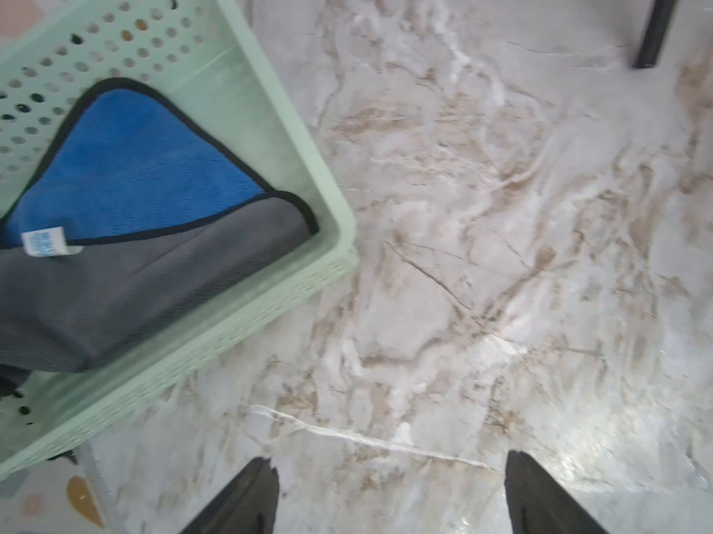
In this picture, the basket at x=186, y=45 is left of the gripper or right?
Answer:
left
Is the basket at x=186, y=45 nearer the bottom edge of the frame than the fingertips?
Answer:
no
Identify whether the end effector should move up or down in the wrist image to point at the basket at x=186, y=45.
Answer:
up
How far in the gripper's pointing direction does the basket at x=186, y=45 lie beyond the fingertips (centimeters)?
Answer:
26.6
